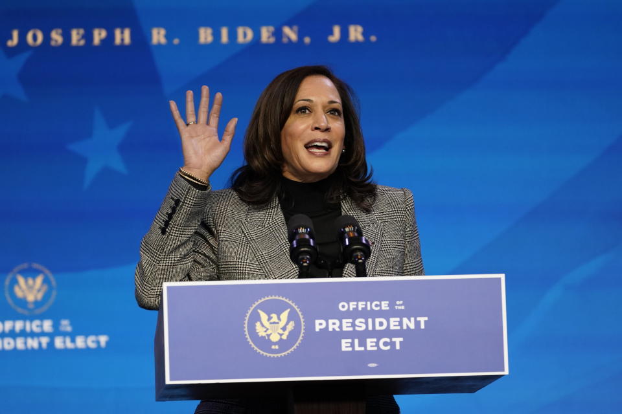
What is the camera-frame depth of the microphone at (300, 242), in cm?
850.7
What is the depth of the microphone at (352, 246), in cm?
853.8
